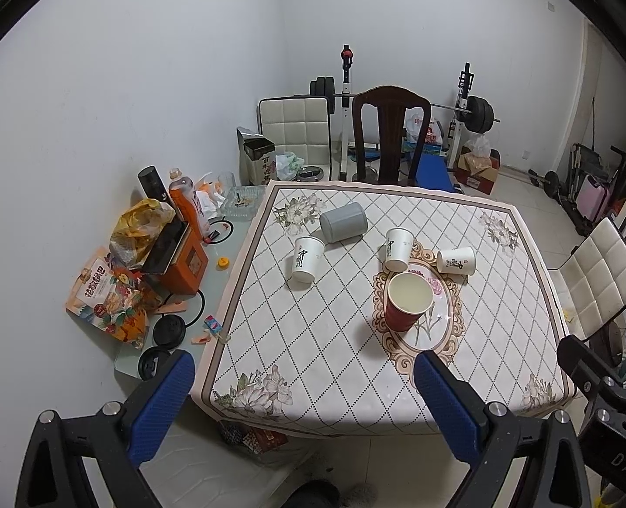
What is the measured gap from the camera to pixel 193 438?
519 millimetres

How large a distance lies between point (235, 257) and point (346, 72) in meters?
1.885

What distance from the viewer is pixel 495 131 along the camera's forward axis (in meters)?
2.094

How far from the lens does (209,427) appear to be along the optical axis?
58.9cm

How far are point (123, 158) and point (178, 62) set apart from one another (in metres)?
0.424

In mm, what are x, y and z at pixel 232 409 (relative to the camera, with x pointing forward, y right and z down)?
(445, -157, 303)

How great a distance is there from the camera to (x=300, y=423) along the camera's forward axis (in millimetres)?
434

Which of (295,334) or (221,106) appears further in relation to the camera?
(221,106)

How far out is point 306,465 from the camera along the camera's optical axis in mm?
830

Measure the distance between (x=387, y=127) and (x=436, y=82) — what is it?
128.4cm

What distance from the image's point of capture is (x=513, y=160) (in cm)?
227.8

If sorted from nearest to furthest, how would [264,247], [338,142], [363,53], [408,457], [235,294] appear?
1. [235,294]
2. [264,247]
3. [408,457]
4. [363,53]
5. [338,142]

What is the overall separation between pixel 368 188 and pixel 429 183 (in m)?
1.136

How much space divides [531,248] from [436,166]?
143.1 centimetres

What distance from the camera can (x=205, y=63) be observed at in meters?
0.796

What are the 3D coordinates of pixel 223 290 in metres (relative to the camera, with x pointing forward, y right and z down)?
(0.630, -0.221, 0.087)

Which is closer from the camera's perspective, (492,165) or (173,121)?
(173,121)

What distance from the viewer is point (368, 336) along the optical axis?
1.727 feet

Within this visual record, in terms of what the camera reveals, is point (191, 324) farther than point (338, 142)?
No

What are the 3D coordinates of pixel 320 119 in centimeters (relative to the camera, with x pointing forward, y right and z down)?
(141.2, 4.9, -78.0)

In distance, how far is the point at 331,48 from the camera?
1.781m

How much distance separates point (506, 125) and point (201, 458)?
333.5cm

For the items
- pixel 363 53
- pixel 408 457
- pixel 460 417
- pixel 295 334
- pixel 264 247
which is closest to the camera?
pixel 460 417
